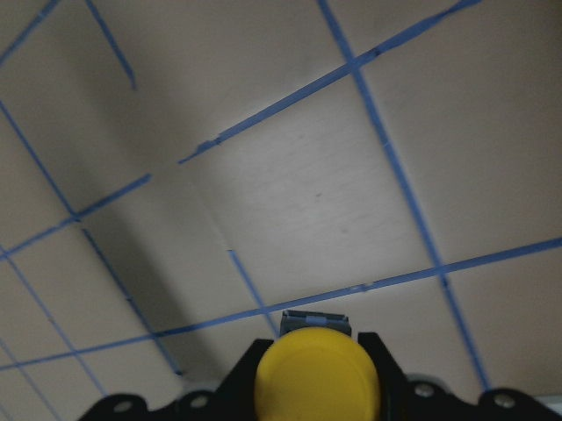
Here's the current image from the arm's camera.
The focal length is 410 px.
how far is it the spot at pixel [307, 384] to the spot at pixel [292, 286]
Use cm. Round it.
42
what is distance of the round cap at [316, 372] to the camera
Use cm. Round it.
13
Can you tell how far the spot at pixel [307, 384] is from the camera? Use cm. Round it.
13
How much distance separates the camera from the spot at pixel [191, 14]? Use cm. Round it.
44
